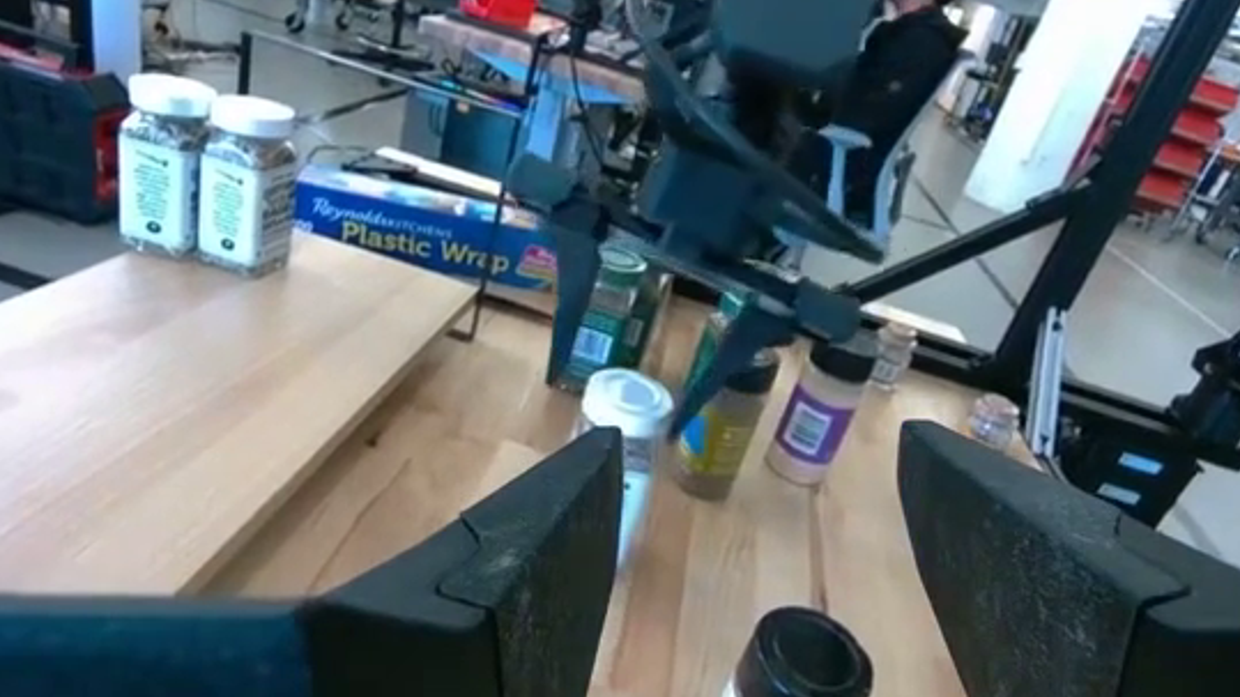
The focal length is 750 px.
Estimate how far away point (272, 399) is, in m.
0.39
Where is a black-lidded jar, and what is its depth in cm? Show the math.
Pixel: (797, 691)
Edge pixels: (737, 670), (870, 670)
Size in pixels = 870 - 737 = 133 px
Physical size ≈ 4.8 cm
Distance from the camera = focal length · physical size / size in pixels = 750 · 4.8 / 133 = 27.1 cm
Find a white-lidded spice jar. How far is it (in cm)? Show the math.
Pixel: (162, 132)
Edge pixels: (149, 251), (171, 77)
Size in pixels = √((171 - 149)² + (251 - 77)²) = 175 px
Physical size ≈ 10.9 cm
Distance from the camera = focal length · physical size / size in pixels = 750 · 10.9 / 175 = 46.7 cm
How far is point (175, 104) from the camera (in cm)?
43.6
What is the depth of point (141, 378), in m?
0.37
